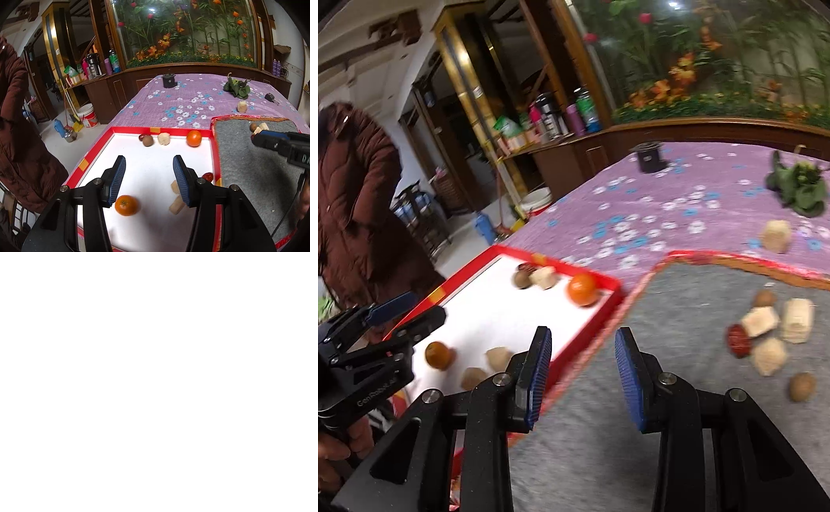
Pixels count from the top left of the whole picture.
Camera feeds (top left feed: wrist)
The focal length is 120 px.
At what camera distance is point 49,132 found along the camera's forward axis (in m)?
2.10

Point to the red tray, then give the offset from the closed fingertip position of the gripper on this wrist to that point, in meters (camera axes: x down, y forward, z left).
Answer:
[161, 129], offset (-0.029, 0.146, -0.028)

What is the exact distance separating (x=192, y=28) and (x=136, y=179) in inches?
58.42

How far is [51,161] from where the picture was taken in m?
0.44

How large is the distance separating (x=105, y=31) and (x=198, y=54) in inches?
50.19

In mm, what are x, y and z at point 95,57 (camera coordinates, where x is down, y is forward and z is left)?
(-1045, 1447, 814)

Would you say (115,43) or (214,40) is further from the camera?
(115,43)

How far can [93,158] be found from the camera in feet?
0.81

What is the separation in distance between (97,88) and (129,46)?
27.05 inches

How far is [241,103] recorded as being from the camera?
29.5 centimetres

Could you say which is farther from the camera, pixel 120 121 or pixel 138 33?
pixel 138 33

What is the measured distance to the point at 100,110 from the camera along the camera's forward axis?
65.66 inches

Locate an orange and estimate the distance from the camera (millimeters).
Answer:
[126,205], 135 millimeters

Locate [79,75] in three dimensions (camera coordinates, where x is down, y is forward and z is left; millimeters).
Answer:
(-821, 1551, 1104)

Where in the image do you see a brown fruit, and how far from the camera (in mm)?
(147, 141), 264 mm

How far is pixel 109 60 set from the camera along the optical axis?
1271 mm

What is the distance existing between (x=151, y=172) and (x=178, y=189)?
0.07 metres

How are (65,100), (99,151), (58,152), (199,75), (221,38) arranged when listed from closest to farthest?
(99,151) < (199,75) < (221,38) < (58,152) < (65,100)

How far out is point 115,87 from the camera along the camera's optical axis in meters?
1.45

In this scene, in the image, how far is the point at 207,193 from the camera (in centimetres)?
6.0
